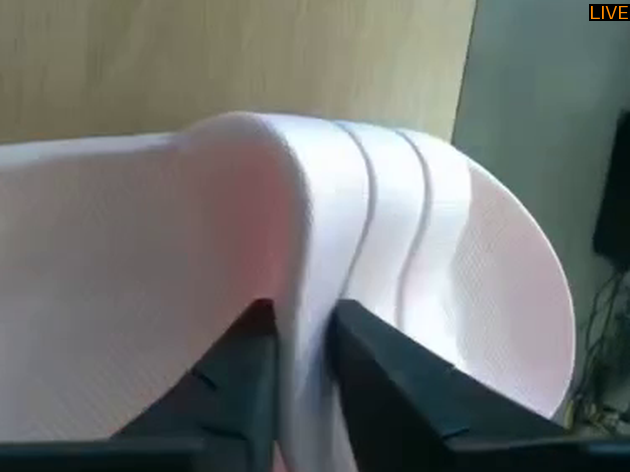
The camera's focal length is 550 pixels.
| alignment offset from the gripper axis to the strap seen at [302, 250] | left: 0.4 cm, then up: 1.6 cm |
